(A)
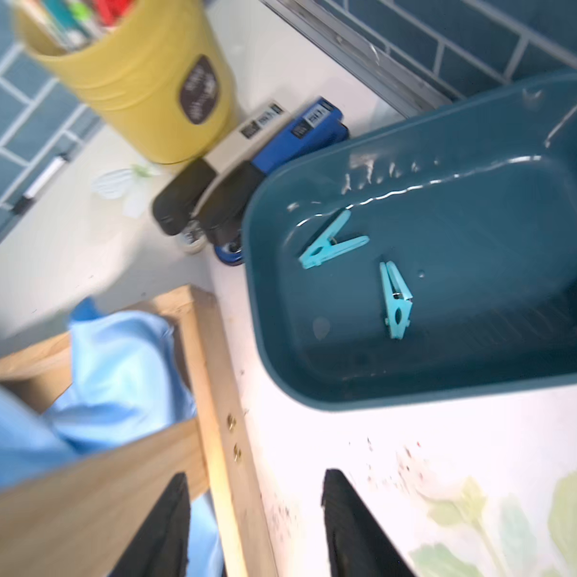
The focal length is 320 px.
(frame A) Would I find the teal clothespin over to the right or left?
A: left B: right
B
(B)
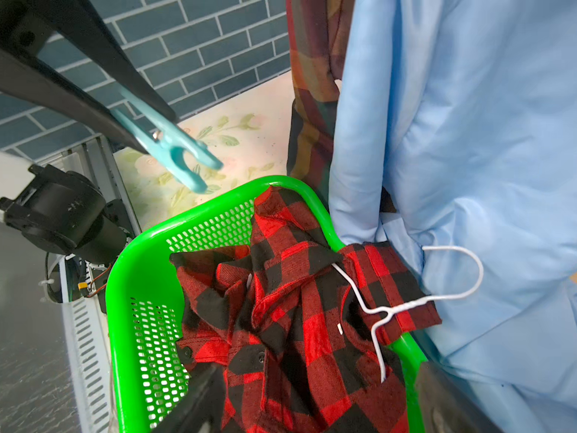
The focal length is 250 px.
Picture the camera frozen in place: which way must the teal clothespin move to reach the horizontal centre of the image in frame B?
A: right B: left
A
